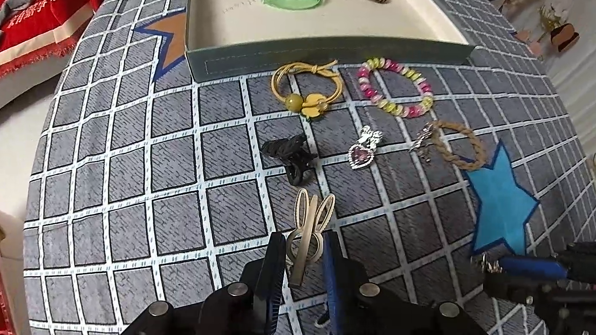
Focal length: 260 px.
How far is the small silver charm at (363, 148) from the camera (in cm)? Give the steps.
Actual span ≈ 3.1 cm
Edge pixels: (354, 169), (372, 130)
Apparent span = √((372 − 354)² + (169 − 130)²) = 43 px
Depth = focal length × actual span ÷ apparent span = 260 × 3.1 ÷ 43 = 18.7 cm
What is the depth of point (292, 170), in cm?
16.7
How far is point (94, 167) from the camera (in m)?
0.151
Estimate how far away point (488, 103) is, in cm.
23.5
